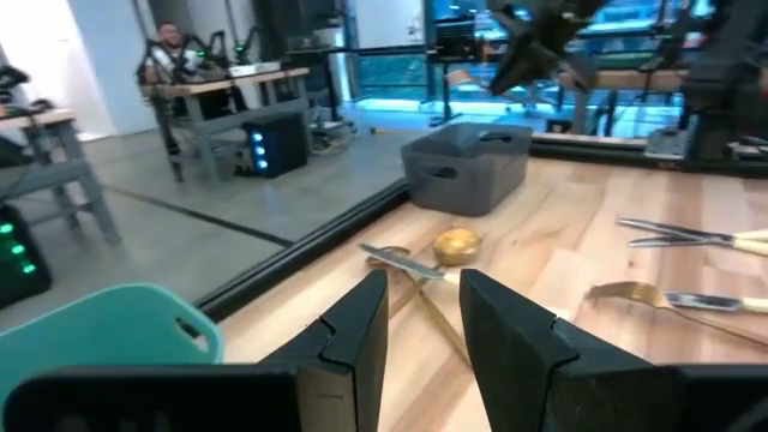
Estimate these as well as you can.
<question>I'm aiming for the gold fork at (636, 292): left or right from here?
A. right
B. left</question>
<answer>A</answer>
<question>In this wrist-cam shot, should you move up or down to point straight at the gold fork at (636, 292)?
A. down
B. up</question>
<answer>A</answer>
<question>Seen from my wrist camera, is the pale-handled knife at (689, 300) above or below my line, and how far?
A. 123 millimetres down
B. 123 millimetres up</question>
<answer>A</answer>
<question>Report the teal bin at (115, 329)'s offset above or below the gripper's aim line in the gripper frame.
A. 113 millimetres up
B. 113 millimetres down</question>
<answer>B</answer>
<question>Does the teal bin at (115, 329) appear on the left or right relative to the tool tip?
A. left
B. right</question>
<answer>A</answer>
<question>Relative to the TCP, is the pale-handled knife at (689, 300) off to the right?
A. No
B. Yes</question>
<answer>B</answer>
<question>Question for the scene: gripper goes 100 millimetres ahead in its facing direction — is the pale-handled knife at (689, 300) still beyond it?
A. Yes
B. No</question>
<answer>A</answer>
